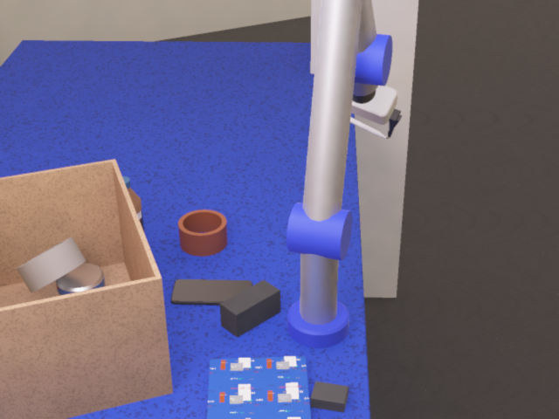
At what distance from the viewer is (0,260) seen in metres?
1.569

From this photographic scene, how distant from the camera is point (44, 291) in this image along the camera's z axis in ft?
5.188

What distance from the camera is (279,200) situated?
6.078 ft

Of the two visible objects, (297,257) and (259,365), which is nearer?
(259,365)

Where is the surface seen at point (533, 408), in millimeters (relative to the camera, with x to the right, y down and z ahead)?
(695, 547, 2401)

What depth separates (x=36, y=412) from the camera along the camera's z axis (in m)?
1.291

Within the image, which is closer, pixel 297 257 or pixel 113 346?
pixel 113 346

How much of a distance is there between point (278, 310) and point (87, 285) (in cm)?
33.8

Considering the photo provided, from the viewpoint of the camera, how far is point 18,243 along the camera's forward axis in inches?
61.56

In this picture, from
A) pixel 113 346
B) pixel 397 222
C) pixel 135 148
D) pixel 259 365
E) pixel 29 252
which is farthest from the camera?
pixel 397 222

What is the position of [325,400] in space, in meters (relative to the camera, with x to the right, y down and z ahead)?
(0.069, 0.287, 1.316)

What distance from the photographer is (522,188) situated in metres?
3.420

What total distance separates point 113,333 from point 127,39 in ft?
12.144

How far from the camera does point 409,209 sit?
329.5 cm

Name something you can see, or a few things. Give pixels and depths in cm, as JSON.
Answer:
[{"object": "block", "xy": [329, 396], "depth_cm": 132.1}]

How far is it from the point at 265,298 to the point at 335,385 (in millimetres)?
216

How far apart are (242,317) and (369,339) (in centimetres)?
126.3

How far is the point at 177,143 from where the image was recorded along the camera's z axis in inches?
81.89
